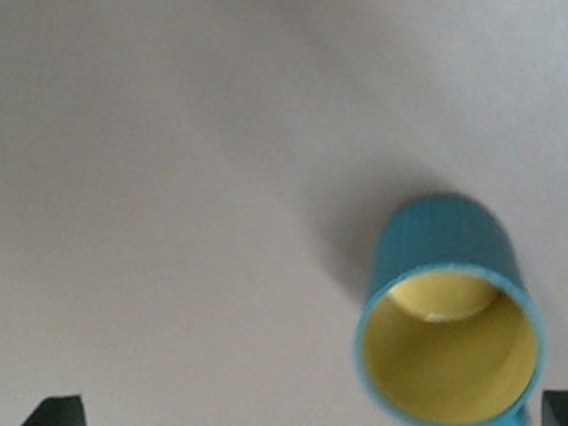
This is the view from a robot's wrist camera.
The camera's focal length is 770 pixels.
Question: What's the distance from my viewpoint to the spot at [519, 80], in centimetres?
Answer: 36.9 centimetres.

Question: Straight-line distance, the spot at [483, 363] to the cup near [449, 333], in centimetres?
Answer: 3.4 centimetres.

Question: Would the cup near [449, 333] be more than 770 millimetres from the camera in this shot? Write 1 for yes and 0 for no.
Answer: 0

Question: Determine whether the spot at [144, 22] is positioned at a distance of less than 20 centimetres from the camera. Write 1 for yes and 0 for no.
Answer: 0

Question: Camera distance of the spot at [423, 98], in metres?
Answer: 0.382 metres.

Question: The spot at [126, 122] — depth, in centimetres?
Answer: 41.6 centimetres.

